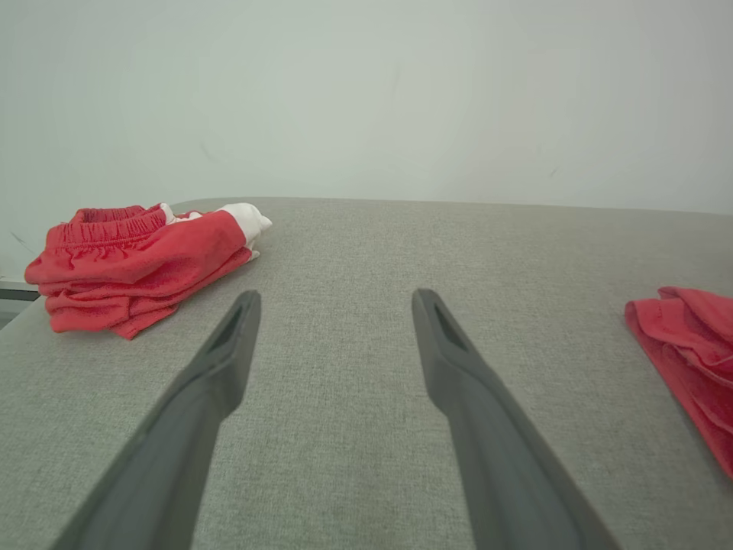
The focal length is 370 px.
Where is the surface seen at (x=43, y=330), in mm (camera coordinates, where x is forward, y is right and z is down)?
(267, -259, 44)

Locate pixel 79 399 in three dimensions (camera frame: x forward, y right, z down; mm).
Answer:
(211, -181, 79)

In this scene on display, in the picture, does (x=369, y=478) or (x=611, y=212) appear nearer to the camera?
(x=369, y=478)

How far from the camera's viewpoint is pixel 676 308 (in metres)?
0.26

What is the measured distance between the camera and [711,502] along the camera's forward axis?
18.1 centimetres

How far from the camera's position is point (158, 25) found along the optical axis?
21.20 inches

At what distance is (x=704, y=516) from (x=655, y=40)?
0.62m

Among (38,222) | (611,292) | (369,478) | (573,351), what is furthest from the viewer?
(38,222)

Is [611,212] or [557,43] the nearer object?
[611,212]

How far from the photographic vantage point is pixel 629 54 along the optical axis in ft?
1.81

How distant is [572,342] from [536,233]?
0.537 ft

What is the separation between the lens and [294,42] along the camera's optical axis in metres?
0.55

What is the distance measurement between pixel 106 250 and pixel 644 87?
0.72 metres

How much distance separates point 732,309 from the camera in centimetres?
24.4

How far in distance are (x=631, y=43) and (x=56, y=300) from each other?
2.454 feet

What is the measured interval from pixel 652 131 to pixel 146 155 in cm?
82.9

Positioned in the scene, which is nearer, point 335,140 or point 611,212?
point 611,212

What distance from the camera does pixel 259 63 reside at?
1.844 ft

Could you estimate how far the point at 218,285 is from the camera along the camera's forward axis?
30.3 centimetres

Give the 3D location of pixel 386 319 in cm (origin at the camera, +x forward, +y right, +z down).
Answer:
(27.0, 1.4, 3.3)

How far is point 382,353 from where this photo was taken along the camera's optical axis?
24.5cm

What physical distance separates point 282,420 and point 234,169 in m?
0.55

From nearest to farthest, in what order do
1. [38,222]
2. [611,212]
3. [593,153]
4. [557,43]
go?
1. [611,212]
2. [557,43]
3. [593,153]
4. [38,222]
